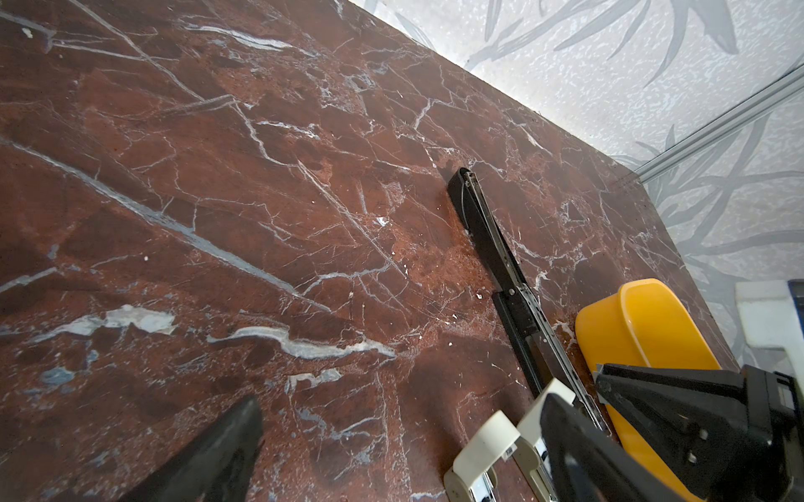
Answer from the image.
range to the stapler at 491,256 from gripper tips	0.235 meters
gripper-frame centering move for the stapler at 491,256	right by 0.100 meters, down by 0.054 meters
